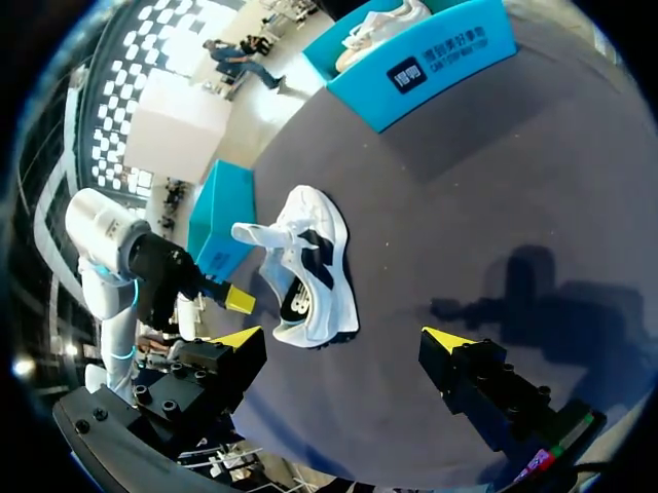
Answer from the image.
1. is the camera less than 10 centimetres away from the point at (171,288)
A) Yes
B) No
B) No
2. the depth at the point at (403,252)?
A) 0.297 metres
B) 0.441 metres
A) 0.297 metres
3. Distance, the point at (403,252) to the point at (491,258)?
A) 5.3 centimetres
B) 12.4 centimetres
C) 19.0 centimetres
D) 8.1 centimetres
B) 12.4 centimetres
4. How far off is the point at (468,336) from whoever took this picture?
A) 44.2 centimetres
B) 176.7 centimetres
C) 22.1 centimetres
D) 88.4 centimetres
C) 22.1 centimetres
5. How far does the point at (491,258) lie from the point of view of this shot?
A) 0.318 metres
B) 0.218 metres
B) 0.218 metres
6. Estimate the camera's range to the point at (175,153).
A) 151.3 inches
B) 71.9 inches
A) 151.3 inches
